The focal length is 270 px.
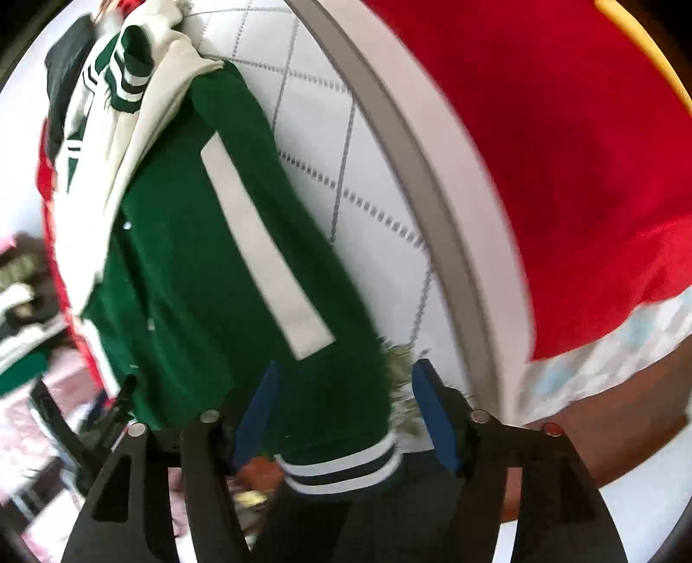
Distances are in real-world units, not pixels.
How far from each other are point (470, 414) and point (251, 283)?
13.7cm

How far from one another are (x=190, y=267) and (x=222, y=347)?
0.060 m

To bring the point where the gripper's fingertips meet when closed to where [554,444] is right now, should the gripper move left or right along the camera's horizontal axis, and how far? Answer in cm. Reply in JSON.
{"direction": "right", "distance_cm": 6.2}

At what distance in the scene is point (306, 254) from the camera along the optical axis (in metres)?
0.144

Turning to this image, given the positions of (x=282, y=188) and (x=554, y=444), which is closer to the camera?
(x=554, y=444)

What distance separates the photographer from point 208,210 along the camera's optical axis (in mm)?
153

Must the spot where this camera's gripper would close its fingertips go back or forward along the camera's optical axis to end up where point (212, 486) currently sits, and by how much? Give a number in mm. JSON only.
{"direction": "back", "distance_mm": 87}

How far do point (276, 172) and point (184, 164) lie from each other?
82 mm

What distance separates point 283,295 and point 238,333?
4.7cm

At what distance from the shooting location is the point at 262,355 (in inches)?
6.30

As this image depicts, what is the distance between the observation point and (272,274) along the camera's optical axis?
0.146 metres

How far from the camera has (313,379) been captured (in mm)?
153

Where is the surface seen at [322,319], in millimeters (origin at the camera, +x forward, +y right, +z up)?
(146, -14, -12)

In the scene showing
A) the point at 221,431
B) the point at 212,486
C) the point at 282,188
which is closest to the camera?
the point at 212,486

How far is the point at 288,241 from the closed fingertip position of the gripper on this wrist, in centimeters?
7.6

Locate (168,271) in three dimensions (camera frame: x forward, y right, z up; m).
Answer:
(0.165, -0.133, 0.019)

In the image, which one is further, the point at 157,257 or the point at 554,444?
the point at 157,257

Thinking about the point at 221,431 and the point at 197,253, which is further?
the point at 197,253

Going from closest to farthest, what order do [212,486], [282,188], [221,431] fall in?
[212,486] < [221,431] < [282,188]

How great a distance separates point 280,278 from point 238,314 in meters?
0.043

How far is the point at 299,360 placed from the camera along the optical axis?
0.153 m

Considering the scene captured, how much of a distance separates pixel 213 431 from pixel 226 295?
11.4cm

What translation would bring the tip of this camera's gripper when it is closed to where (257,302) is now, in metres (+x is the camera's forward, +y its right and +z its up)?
(0.028, -0.056, 0.033)

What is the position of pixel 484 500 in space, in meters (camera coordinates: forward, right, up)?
(0.042, 0.031, -0.047)

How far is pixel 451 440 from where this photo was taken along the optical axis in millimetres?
69

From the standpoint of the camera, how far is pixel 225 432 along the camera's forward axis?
0.063 m

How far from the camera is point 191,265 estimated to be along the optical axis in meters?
0.162
